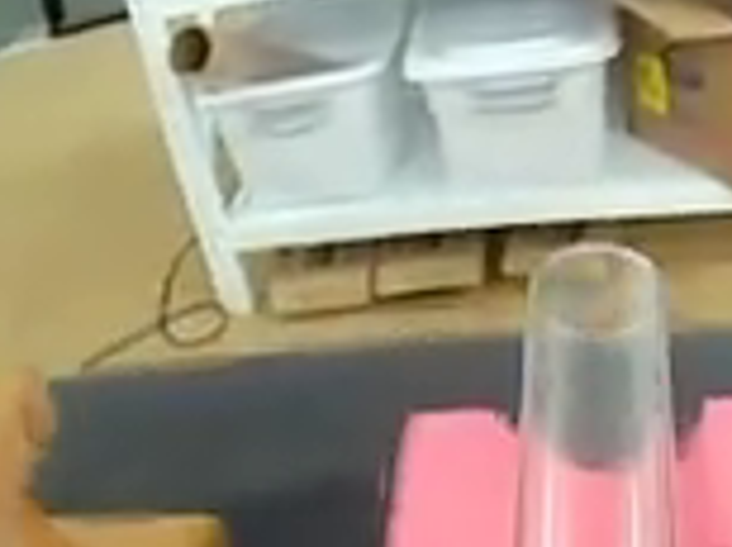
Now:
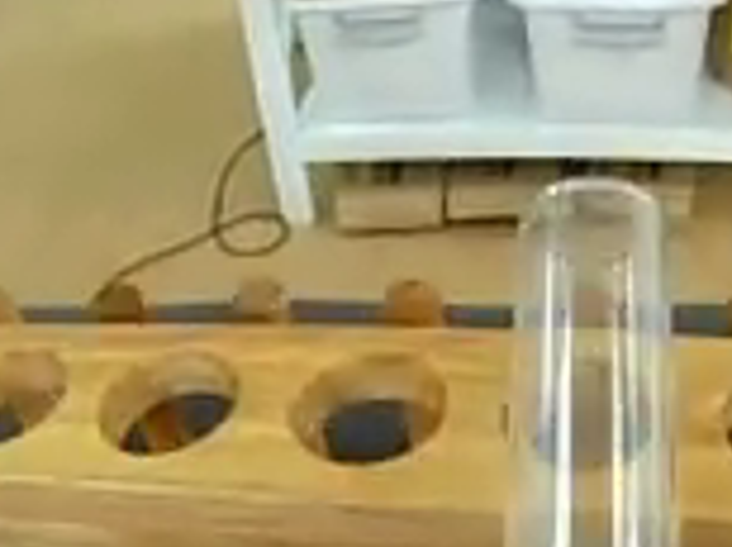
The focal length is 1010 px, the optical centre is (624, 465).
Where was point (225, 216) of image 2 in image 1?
[171, 308]
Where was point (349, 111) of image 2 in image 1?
[273, 199]
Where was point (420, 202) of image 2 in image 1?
[351, 281]
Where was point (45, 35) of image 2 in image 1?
[20, 140]
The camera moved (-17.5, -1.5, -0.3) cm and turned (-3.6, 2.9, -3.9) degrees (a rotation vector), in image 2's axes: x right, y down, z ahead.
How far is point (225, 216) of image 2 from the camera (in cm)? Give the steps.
Match in image 1: (171, 308)
Lens distortion: too large to triangulate
Depth by eye ≈ 159.0 cm
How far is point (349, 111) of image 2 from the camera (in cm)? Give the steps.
Match in image 1: (273, 199)
Lens distortion: too large to triangulate
Depth by eye ≈ 143.0 cm
